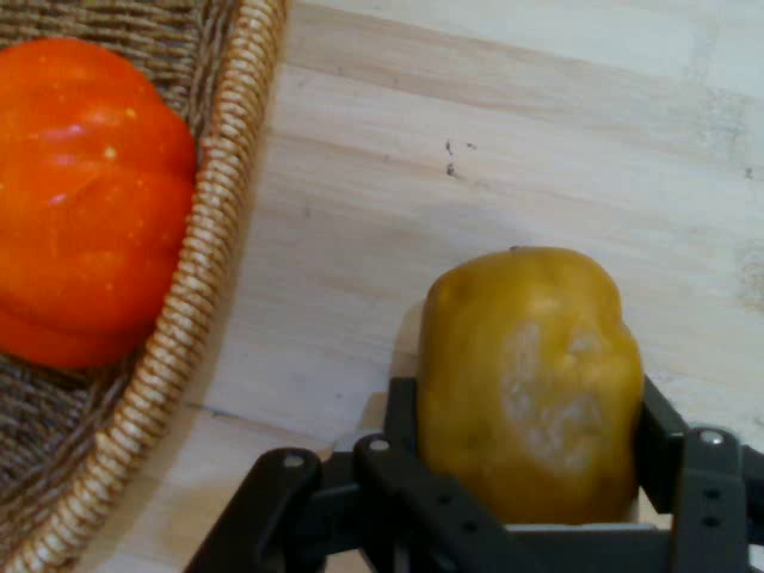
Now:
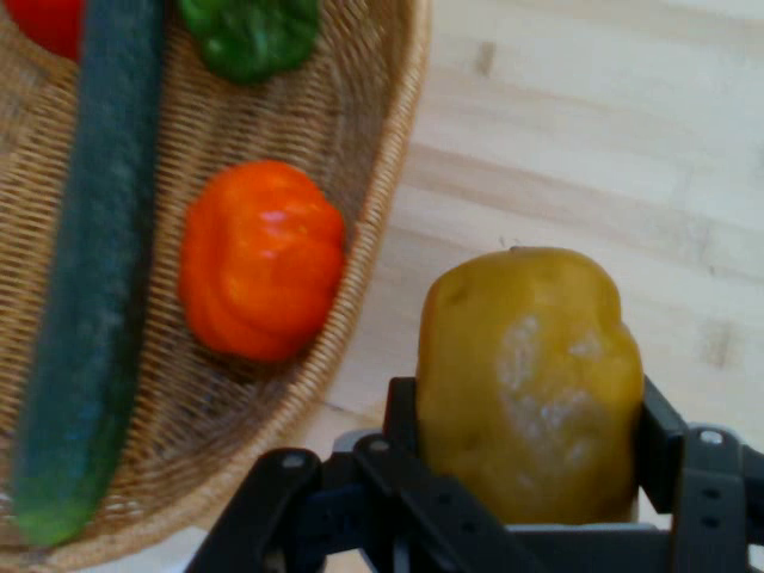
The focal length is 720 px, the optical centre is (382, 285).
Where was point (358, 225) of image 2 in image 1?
[208, 142]
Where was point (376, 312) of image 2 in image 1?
[270, 265]
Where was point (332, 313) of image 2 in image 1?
[170, 298]
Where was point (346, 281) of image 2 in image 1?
[191, 241]
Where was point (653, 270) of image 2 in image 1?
[667, 178]
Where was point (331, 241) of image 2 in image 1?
[168, 170]
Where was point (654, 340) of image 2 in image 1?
[673, 282]
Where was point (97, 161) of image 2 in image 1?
out of view
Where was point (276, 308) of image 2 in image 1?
[77, 293]
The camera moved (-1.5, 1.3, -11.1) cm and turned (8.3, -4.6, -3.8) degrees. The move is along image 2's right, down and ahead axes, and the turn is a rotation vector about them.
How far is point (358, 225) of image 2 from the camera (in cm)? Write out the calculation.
Same point in image 1: (208, 142)
Lens distortion: small
Without the rotation = (208, 142) rotated by (-8.3, 4.6, 3.8) degrees = (277, 241)
Shift in x = 277 - 358 = -81 px
Pixels from centre = 277 - 382 = -105 px
Depth = (focal length · move right - pixels from centre · move ahead) / shift = (720 · (-1.5) - (-105) · (-11.1)) / (-81) = (-1080 - 1165.5) / (-81) = -2245.5 / (-81) = 27.7 cm
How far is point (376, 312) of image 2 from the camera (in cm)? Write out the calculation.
Same point in image 1: (270, 265)
Lens distortion: small
Without the rotation = (270, 265) rotated by (-8.3, 4.6, 3.8) degrees = (326, 364)
Shift in y = 364 - 312 = 52 px
Pixels from centre = 364 - 285 = 79 px
Depth = (focal length · move down - pixels from centre · move ahead) / shift = (720 · 1.3 - 79 · (-11.1)) / 52 = (936 - (-876.9)) / 52 = 1812.9 / 52 = 34.9 cm
